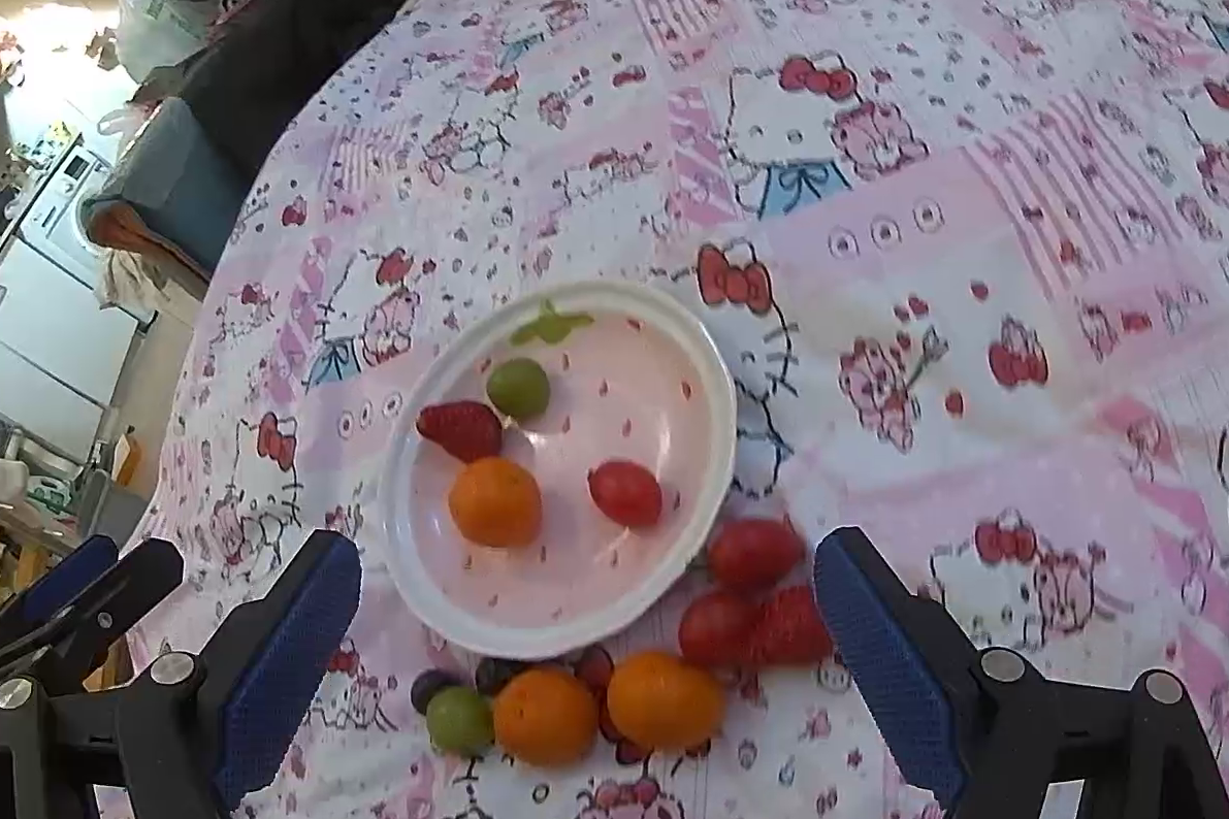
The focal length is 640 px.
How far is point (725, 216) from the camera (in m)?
0.32
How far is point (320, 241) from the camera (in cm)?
51.4
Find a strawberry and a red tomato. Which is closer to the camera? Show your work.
Strawberry: pixel (460, 429), depth: about 32.6 cm
Red tomato: pixel (625, 491), depth: about 27.3 cm
Compare the depths: 27.3 < 32.6
Closer: red tomato
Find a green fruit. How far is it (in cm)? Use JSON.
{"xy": [460, 716], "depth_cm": 24.7}
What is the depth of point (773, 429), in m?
0.27
